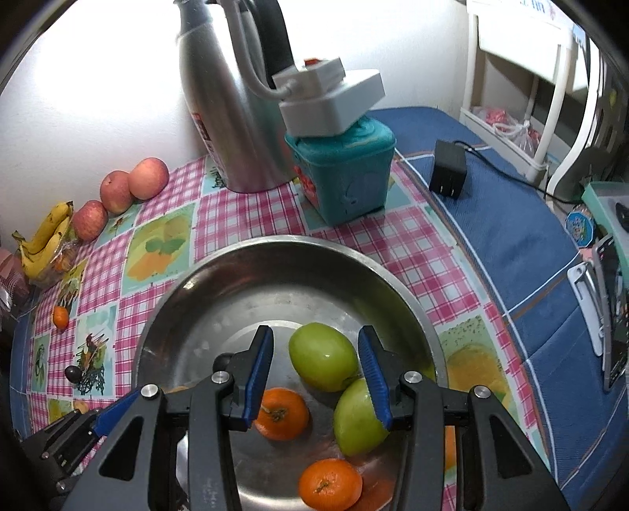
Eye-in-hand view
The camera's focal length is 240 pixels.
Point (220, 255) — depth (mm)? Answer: around 192 mm
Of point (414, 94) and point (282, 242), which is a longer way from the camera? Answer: point (414, 94)
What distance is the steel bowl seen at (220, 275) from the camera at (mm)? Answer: around 196 mm
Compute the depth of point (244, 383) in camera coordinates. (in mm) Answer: around 75 mm
